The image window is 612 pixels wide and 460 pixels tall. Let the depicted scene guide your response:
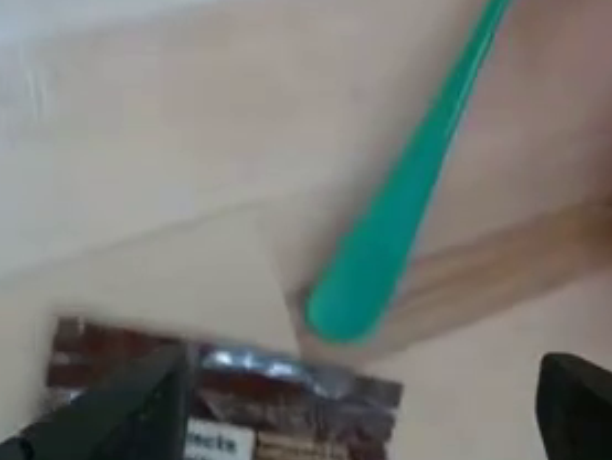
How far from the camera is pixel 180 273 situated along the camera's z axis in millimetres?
154

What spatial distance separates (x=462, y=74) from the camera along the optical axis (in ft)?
0.568

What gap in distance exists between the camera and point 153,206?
0.499ft

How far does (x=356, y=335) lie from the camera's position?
163mm

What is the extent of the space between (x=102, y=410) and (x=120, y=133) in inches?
3.23

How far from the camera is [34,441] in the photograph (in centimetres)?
7.2

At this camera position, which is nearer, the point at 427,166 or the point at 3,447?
the point at 3,447

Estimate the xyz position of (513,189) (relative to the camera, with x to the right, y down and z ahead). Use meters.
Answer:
(0.052, -0.010, 0.180)

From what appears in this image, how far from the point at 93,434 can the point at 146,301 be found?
7.9cm

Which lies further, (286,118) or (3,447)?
(286,118)

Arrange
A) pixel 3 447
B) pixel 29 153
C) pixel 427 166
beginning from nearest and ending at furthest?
pixel 3 447, pixel 29 153, pixel 427 166

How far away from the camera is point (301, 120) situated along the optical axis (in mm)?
163

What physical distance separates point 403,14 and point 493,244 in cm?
6.0

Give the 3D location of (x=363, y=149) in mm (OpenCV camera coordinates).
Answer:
(13, -19, 168)

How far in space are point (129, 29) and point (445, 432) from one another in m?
0.118

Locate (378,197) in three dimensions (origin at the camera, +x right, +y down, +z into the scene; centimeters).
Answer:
(1.7, -0.7, 16.5)

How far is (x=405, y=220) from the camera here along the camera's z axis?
16.6 centimetres

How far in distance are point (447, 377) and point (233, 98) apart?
0.274ft

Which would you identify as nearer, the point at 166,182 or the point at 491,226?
the point at 166,182

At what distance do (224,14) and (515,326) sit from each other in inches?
4.04

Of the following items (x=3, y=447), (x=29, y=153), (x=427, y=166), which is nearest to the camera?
(x=3, y=447)

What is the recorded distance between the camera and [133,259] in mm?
151

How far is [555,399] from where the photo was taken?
98 millimetres
